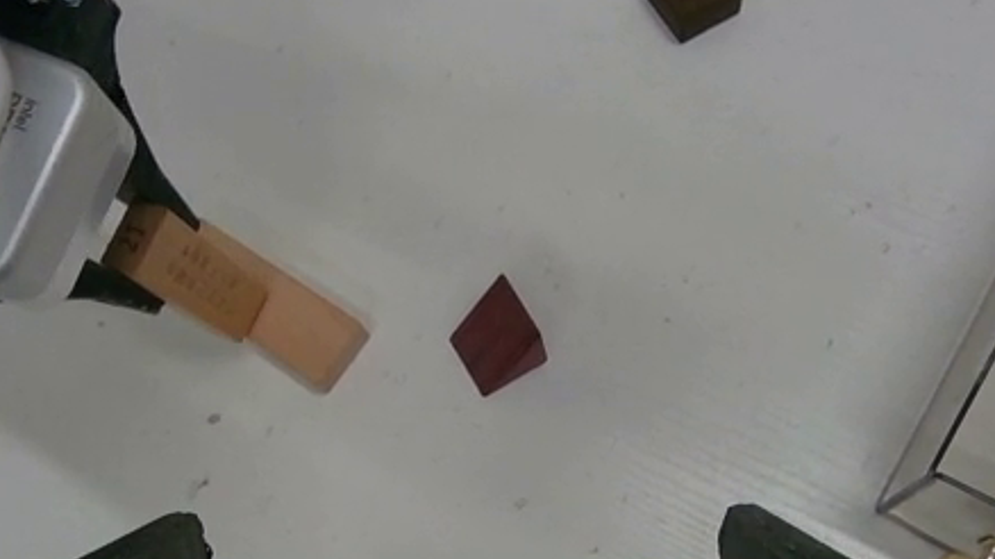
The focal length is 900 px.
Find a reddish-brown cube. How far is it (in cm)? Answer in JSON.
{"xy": [496, 339], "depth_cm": 33.7}
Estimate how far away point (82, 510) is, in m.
0.360
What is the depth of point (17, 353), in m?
0.384
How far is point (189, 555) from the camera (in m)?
0.141
